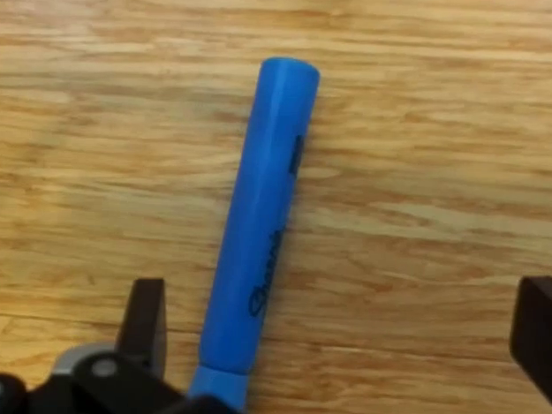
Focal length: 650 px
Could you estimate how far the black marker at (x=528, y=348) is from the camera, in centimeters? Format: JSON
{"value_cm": null}

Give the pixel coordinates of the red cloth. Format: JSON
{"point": null}

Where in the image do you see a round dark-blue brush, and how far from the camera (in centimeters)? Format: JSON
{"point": null, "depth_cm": null}

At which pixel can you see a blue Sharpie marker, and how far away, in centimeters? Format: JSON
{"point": [256, 222], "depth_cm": 18.3}

